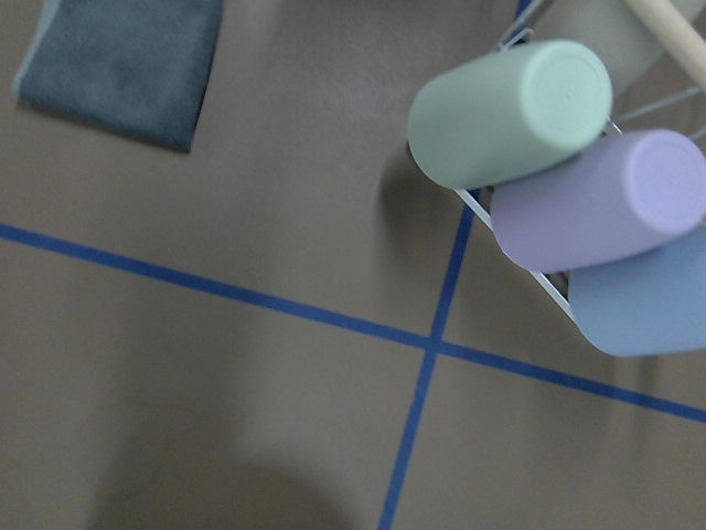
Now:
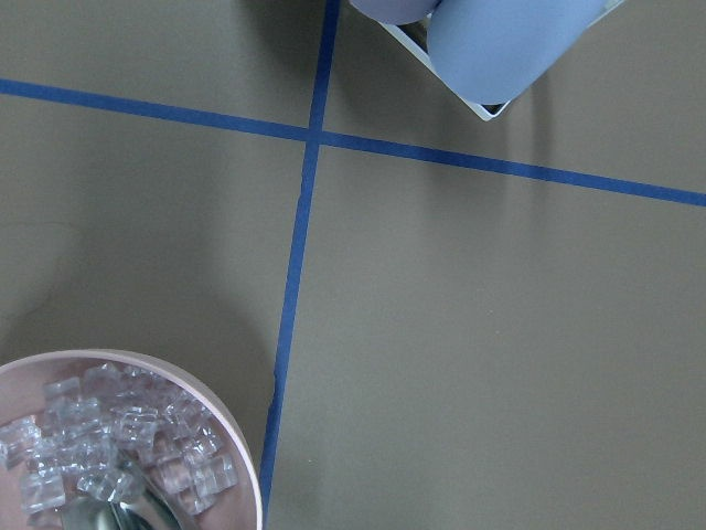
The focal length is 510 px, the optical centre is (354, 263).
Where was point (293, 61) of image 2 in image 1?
[423, 272]
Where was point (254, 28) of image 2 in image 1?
[390, 238]
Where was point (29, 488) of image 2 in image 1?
out of view
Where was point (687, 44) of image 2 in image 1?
out of view
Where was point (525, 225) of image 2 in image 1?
[626, 451]
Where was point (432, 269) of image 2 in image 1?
[534, 488]
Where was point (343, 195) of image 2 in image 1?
[455, 406]
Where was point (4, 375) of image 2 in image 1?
out of view
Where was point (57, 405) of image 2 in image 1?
out of view
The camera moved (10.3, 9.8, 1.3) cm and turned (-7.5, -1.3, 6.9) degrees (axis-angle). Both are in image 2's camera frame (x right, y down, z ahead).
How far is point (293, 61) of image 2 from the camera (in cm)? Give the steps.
In image 1: (423, 272)
Lens distortion: small
Corrected for the turn = (423, 272) rotated by (7.5, 1.3, -6.9) degrees = (432, 196)
Parallax in x = 432 - 293 = 139 px
Pixels from centre = 432 - 354 = 78 px
Depth = (focal length * move right - pixels from centre * move ahead) / parallax = (510 * 10.3 - 78 * 1.3) / 139 = (5253 - 101.4) / 139 = 5151.6 / 139 = 37.1 cm
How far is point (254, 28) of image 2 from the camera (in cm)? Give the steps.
In image 1: (390, 238)
Lens distortion: small
Corrected for the turn = (390, 238) rotated by (7.5, 1.3, -6.9) degrees = (395, 165)
Parallax in x = 395 - 254 = 141 px
Pixels from centre = 395 - 354 = 41 px
Depth = (focal length * move right - pixels from centre * move ahead) / parallax = (510 * 10.3 - 41 * 1.3) / 141 = (5253 - 53.3) / 141 = 5199.7 / 141 = 36.9 cm
